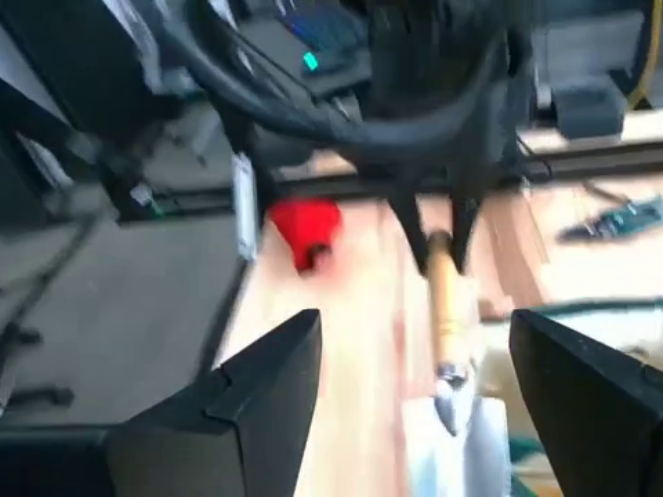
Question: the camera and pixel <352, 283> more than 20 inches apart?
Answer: yes

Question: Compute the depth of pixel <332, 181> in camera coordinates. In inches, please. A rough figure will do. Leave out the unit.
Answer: 31

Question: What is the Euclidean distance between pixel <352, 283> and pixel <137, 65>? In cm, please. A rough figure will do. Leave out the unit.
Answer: 306

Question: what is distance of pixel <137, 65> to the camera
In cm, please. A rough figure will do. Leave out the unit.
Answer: 308

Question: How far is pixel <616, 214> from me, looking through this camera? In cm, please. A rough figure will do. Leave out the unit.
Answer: 57

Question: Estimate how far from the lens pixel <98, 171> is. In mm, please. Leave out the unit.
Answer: 762

